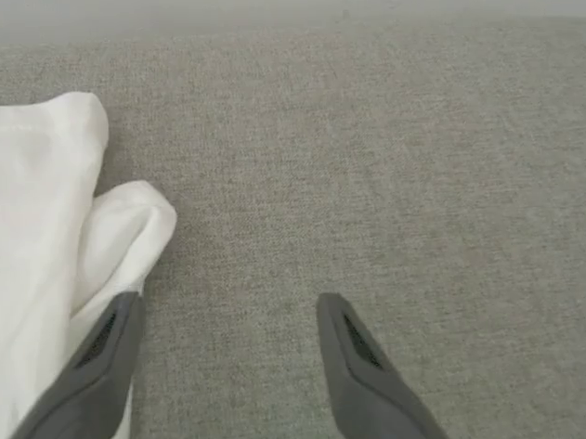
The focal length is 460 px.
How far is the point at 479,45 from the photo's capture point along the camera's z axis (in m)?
0.242

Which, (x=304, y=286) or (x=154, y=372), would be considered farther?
(x=304, y=286)

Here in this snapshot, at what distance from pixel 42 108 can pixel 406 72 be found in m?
0.157

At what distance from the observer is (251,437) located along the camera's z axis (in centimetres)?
12.5

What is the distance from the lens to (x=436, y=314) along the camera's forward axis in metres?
0.156

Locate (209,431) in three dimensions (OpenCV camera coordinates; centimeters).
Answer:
(-2.3, 6.0, 12.4)

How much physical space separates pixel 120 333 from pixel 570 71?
0.251 metres

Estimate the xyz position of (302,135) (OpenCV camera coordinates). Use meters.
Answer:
(0.003, -0.033, 0.188)

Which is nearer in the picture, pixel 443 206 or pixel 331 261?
pixel 331 261

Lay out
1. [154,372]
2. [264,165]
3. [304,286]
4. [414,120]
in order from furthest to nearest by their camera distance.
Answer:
[414,120] → [264,165] → [304,286] → [154,372]

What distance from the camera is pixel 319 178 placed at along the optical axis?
17.8 centimetres

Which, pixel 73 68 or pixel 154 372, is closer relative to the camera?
pixel 154 372

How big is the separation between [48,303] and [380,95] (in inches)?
6.21

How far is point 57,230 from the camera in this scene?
0.136m

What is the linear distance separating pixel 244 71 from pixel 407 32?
8.8 centimetres

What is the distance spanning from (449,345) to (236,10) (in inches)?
9.87

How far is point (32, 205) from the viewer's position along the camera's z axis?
147 mm

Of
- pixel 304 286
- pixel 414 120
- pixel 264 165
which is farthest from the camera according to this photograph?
pixel 414 120

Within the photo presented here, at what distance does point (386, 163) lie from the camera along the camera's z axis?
18.7 cm

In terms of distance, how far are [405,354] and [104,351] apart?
0.315 feet

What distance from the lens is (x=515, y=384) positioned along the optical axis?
0.149 m

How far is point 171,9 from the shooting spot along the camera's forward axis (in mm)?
294

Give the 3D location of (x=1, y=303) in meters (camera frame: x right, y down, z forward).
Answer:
(-0.089, 0.025, 0.127)
